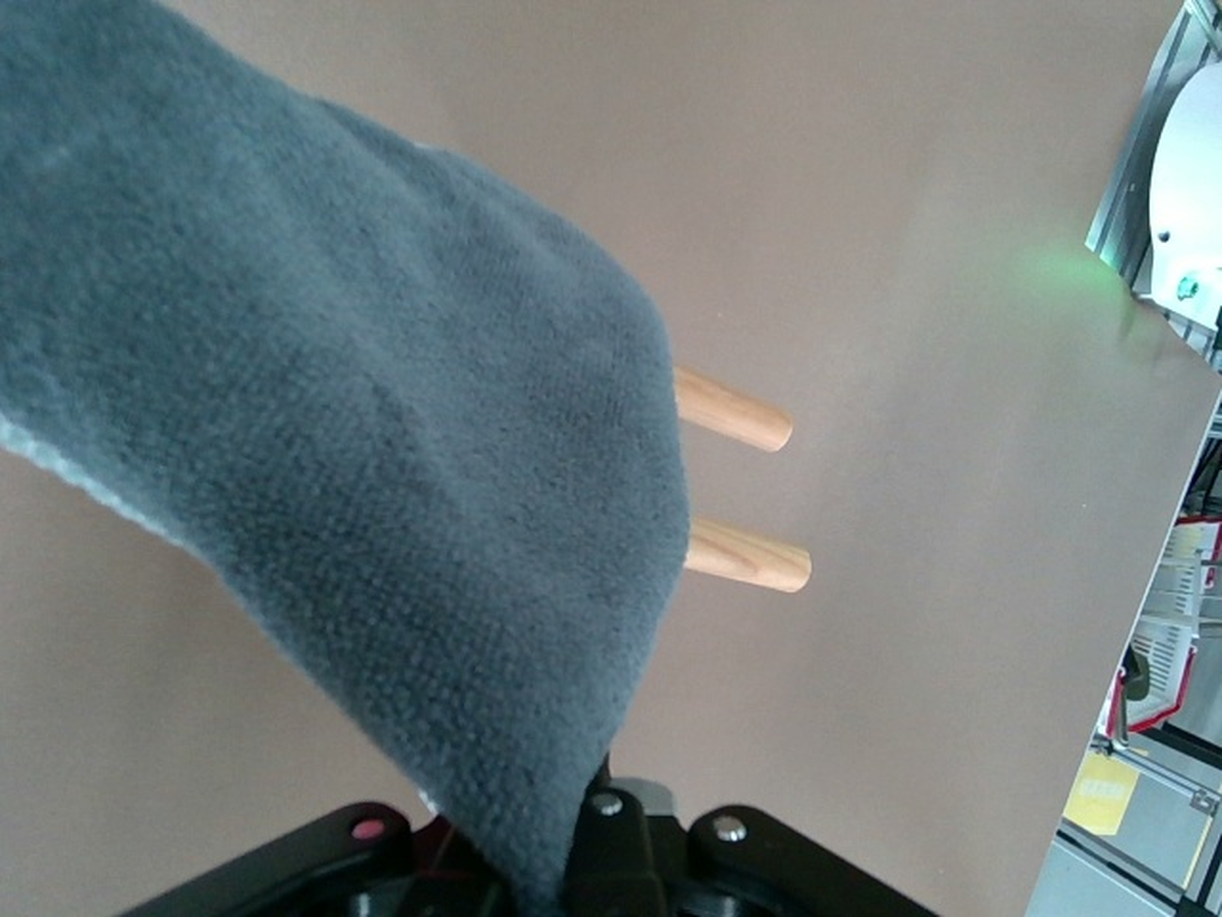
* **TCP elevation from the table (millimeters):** 144
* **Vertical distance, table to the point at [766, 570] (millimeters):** 125
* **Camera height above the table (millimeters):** 276
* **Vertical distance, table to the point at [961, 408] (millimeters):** 0
